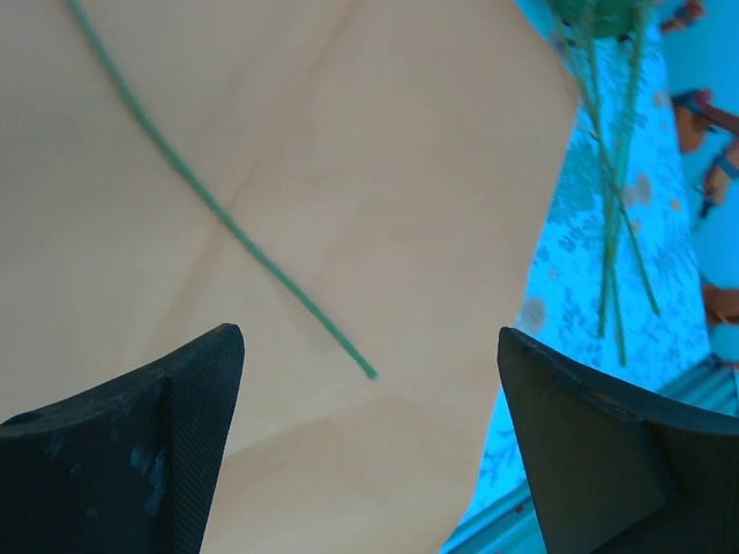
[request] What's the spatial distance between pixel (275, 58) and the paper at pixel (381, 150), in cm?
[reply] 10.1
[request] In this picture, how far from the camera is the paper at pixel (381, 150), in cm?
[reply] 35.4
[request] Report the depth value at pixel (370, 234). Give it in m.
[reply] 0.343
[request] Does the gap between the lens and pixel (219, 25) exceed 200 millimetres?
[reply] yes
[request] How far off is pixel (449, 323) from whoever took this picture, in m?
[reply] 0.381
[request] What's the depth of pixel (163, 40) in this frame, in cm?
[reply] 27.0
